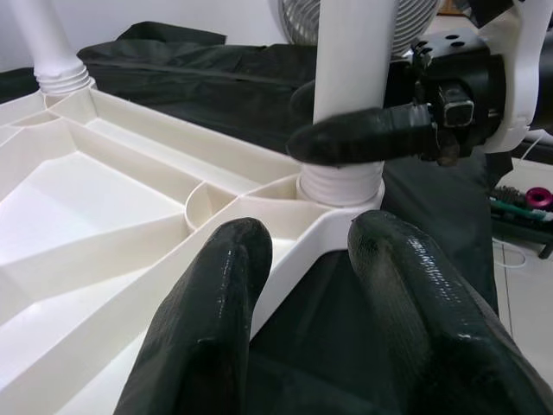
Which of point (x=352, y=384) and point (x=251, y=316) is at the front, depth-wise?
Point (x=251, y=316) is closer to the camera.
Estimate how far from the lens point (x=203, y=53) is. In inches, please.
I'd say 20.7 inches.
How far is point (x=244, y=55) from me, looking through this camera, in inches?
20.4 inches.
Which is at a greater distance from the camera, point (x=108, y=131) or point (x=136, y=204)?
I'd go with point (x=108, y=131).
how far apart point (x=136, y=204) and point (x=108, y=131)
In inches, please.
My estimate is 4.9 inches.
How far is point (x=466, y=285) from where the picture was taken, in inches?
That's 2.5 inches.
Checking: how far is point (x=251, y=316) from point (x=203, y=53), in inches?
Roughly 20.8 inches.
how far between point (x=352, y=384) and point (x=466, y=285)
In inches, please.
Just about 5.0 inches.
